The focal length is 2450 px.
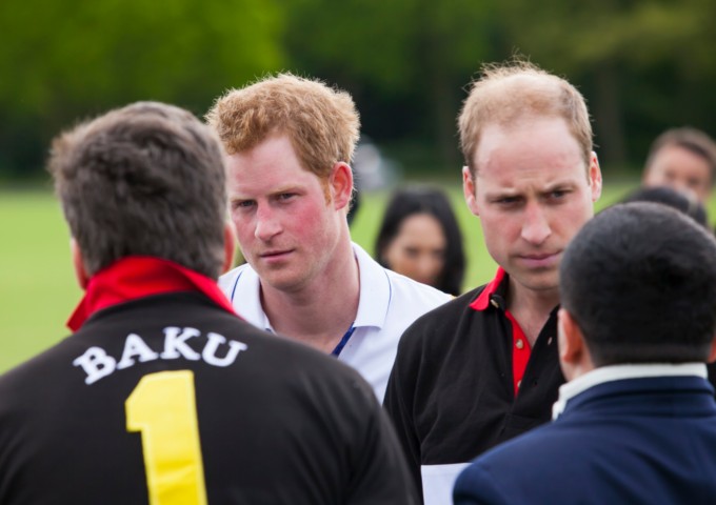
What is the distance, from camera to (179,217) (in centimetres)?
551

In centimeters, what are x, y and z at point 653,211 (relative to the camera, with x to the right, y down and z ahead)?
(67, -9, 557)

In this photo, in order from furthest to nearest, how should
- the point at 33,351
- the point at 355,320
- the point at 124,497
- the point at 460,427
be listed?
the point at 33,351 → the point at 355,320 → the point at 460,427 → the point at 124,497

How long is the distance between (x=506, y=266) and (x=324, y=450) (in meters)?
2.35

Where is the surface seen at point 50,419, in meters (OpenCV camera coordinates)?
(-0.66, 0.36, 5.24)

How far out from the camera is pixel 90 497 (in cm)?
521

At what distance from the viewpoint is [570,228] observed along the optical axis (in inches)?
294

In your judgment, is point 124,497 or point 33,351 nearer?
point 124,497

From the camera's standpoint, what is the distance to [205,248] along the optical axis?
5.60 metres

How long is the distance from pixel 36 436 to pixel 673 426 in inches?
54.2

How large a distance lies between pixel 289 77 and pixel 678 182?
11.5 m

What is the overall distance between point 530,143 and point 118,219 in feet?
7.41

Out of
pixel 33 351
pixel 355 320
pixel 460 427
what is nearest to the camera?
pixel 460 427

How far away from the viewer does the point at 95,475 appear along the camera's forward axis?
522 centimetres

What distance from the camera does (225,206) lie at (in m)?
5.73

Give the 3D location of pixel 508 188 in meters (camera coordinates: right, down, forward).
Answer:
(0.46, -0.19, 7.50)

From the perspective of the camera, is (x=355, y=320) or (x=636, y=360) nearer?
(x=636, y=360)

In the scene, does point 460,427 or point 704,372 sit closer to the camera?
point 704,372

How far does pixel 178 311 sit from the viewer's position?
551cm

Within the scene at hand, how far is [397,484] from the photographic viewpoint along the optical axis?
5.52m

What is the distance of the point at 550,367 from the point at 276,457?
203cm

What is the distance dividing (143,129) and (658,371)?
129 centimetres

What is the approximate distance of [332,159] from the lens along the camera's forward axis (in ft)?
30.0
